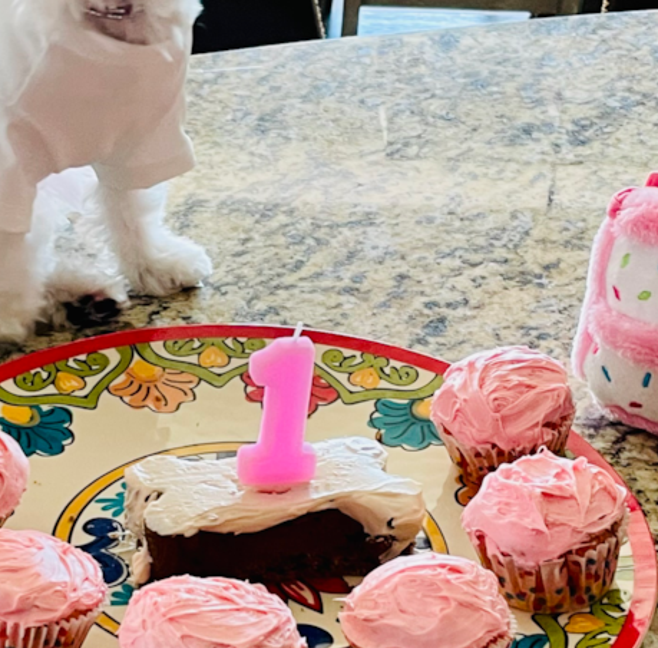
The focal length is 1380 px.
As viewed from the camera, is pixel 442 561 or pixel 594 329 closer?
pixel 442 561

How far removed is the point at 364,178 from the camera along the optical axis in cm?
114

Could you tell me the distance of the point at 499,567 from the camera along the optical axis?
27.4 inches

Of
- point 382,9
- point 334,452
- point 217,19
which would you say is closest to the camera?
point 334,452

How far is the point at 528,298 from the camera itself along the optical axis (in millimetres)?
993

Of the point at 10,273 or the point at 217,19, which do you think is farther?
the point at 217,19

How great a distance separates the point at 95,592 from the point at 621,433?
0.37 metres

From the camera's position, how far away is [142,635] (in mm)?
608

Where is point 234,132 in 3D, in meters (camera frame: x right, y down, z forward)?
(-0.08, -0.17, 1.23)

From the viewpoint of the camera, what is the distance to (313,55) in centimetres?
134

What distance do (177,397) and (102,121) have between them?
1.13 ft

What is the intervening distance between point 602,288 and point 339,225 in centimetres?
28

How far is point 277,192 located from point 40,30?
0.76 feet

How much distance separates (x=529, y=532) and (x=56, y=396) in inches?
11.9

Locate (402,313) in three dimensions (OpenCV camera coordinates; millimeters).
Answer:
(50, -8, 972)

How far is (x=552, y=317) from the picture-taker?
38.4 inches

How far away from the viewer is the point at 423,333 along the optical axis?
0.95 metres

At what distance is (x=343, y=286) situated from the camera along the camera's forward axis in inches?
39.3

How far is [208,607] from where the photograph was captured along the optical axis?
61 cm

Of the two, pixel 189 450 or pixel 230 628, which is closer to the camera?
pixel 230 628

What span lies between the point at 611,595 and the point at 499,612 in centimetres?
10

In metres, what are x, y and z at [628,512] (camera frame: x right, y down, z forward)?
(0.16, 0.10, 0.76)

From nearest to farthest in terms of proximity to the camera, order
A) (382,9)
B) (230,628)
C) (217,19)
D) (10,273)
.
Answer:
(230,628) → (10,273) → (217,19) → (382,9)
